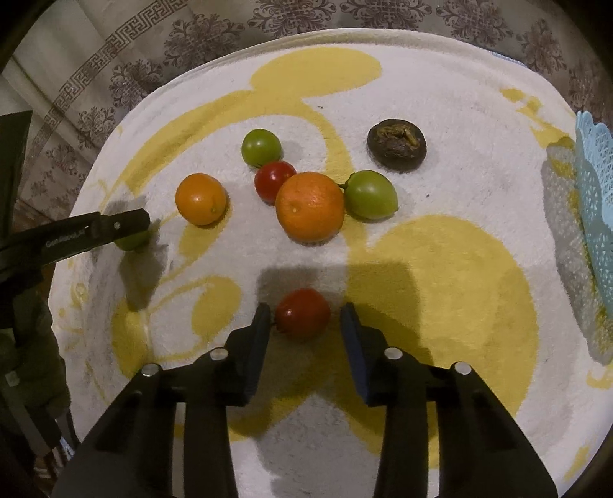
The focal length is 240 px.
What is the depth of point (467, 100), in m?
0.141
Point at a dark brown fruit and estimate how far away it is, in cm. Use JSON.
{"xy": [397, 142], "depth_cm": 12.8}
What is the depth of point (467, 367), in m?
0.064
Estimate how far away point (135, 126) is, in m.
0.263
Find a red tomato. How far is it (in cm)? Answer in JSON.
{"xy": [271, 175], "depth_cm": 13.9}
